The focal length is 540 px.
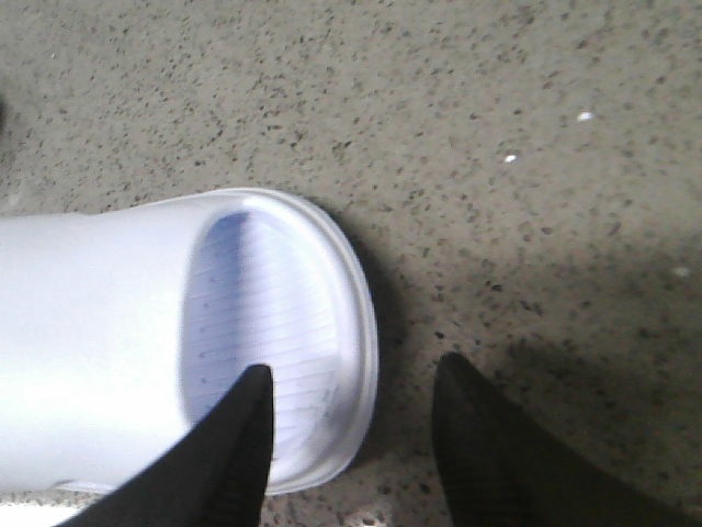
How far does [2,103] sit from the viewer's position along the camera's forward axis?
29.7 centimetres

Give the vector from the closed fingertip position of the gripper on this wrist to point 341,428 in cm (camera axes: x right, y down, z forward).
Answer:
(-0.4, 1.2, 1.8)

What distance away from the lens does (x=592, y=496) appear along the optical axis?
64 mm

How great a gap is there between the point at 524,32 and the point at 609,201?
66 millimetres

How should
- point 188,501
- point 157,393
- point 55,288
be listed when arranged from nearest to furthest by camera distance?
point 188,501
point 157,393
point 55,288

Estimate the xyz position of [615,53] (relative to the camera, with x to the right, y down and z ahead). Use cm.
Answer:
(7.9, -6.0, 16.4)

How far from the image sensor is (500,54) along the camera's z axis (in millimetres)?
180

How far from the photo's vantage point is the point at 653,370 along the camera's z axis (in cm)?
13.4

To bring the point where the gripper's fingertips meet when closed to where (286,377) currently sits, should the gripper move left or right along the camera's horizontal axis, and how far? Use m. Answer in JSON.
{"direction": "left", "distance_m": 0.021}

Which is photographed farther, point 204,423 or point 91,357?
point 91,357

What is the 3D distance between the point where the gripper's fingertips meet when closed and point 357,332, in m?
0.025

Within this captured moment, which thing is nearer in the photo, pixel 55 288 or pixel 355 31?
pixel 55 288

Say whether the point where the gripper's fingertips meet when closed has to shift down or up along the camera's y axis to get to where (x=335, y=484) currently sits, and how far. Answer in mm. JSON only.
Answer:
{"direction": "down", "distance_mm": 36}

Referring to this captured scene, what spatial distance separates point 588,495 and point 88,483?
5.49 inches

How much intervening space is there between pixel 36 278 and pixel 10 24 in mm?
241

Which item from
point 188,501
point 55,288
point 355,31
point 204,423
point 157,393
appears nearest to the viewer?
point 188,501

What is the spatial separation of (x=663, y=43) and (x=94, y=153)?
230 millimetres

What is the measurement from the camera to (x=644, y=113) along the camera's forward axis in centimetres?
15.4

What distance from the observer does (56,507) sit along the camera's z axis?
196mm

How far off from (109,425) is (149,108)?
0.155 m

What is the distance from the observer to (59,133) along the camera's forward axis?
0.267 metres

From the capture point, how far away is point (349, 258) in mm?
151

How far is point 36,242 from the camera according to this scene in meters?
0.174

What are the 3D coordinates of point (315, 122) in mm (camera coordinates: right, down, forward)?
(-15, -49, 203)

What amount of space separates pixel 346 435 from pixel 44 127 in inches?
9.17

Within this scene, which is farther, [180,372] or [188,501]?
[180,372]

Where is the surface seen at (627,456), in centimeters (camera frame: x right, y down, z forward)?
(6.5, 4.9, 13.0)
